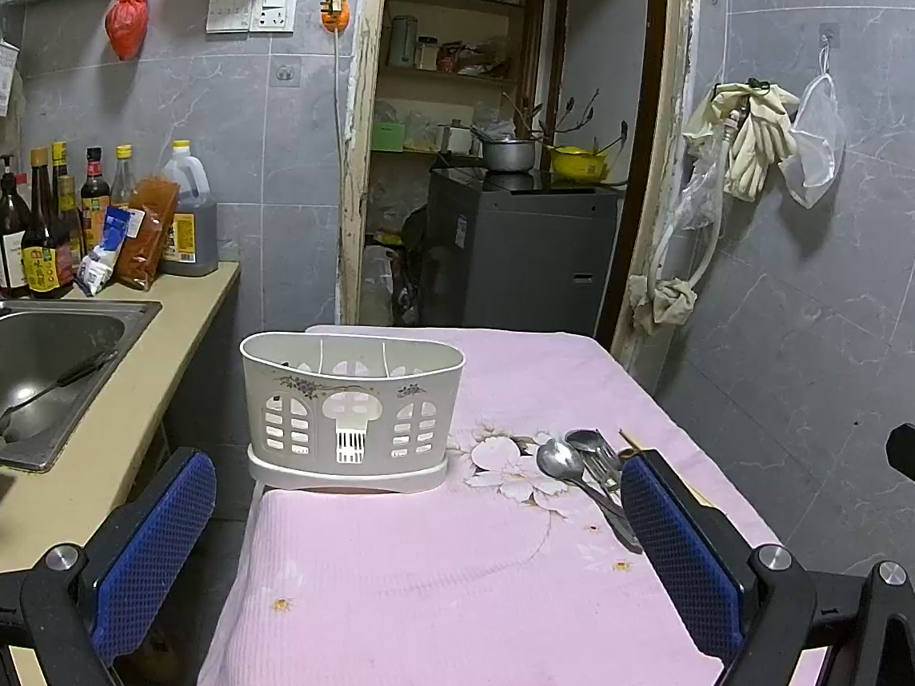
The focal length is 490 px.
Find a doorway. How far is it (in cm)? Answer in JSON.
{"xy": [646, 85], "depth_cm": 103.5}
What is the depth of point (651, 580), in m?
0.33
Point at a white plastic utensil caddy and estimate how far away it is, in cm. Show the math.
Position in the image: (339, 410)
Edge pixels: (249, 409), (451, 414)
Apparent size = √((451 − 249)² + (414 − 409)²) = 202 px
Real size ≈ 17.2 cm
Distance from the camera = focal length × real size / apparent size = 490 × 17.2 / 202 = 41.7 cm
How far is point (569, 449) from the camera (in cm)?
48.1
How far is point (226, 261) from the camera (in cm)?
94.7
